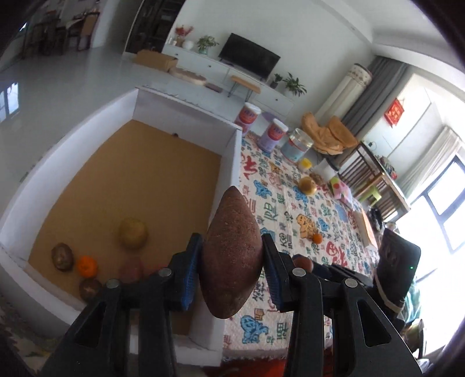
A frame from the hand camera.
If you cut out the reddish-brown sweet potato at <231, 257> and the small orange at <87, 267> and pasted them in a row keeping their left-to-right order, which would be leftmost, the small orange at <87, 267> or the reddish-brown sweet potato? Answer: the small orange
Subtracting the camera distance of the small orange at <87, 267> from that of the reddish-brown sweet potato, is the result positive or negative? Answer: negative
In the camera view, does sliding the reddish-brown sweet potato toward the small orange at <87, 267> mean moving it right or left? Answer: left
If I tell someone to run a cable straight from the camera to one object, which needs more cable, the reddish-brown sweet potato or the small orange at <87, 267>? Answer: the small orange
